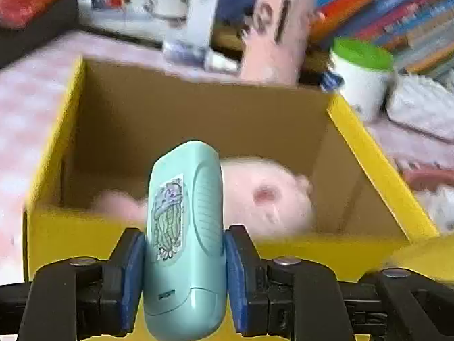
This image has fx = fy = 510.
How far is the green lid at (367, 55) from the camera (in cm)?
74.1
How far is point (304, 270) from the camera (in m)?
0.097
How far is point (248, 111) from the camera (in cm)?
46.5
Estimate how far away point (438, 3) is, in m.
0.784
